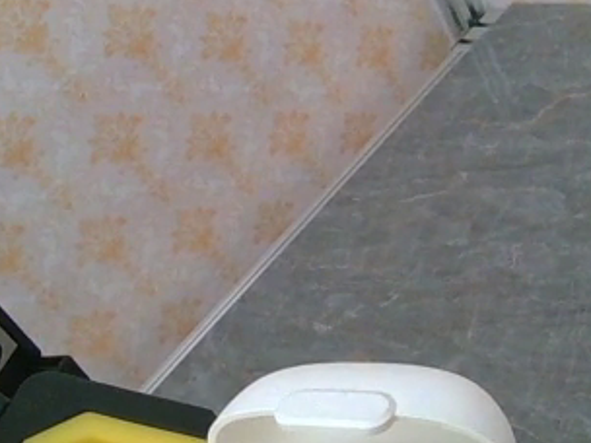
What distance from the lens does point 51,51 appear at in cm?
65.1

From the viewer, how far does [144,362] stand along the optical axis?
76.5cm

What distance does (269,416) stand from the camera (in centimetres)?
10.6

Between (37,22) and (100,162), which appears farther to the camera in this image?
(100,162)

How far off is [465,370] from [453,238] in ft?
0.44

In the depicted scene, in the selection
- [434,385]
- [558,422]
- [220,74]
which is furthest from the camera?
[220,74]

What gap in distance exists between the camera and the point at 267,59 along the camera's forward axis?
769 millimetres

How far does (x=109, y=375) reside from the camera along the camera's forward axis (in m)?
0.75

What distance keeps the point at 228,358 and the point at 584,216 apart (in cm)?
31.3

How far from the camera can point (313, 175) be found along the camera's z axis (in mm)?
833

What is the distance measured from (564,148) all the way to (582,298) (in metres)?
0.16

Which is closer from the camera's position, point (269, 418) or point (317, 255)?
point (269, 418)

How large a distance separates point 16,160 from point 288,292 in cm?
25.7

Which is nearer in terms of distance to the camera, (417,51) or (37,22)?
(37,22)

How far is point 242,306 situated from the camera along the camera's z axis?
69.4 cm

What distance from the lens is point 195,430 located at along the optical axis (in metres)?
0.13

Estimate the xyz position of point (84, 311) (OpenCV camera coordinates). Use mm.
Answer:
(-198, 85, 719)

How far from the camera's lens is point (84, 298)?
2.350ft

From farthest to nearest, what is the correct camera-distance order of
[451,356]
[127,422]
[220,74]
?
[220,74] → [451,356] → [127,422]

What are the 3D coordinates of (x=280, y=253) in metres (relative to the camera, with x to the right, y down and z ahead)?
(-0.013, 0.031, 0.719)

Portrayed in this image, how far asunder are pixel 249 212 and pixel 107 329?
0.18 m

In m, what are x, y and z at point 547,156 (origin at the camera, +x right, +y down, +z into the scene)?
(0.207, -0.053, 0.618)

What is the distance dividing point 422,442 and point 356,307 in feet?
1.69
